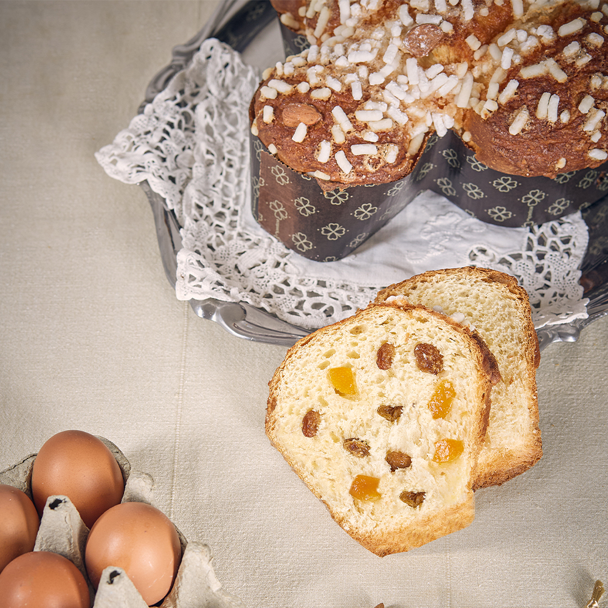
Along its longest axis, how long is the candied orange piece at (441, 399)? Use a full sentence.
The real-world length of the candied orange piece at (441, 399) comes to approximately 2.0 cm.
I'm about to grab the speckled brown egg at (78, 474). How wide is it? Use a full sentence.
The physical width of the speckled brown egg at (78, 474) comes out to 4.2 cm.
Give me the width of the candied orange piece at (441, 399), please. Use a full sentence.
Edge to edge, the candied orange piece at (441, 399) spans 1.1 cm.
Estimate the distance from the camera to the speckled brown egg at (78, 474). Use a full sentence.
The range from the camera to the speckled brown egg at (78, 474) is 39.7 cm.
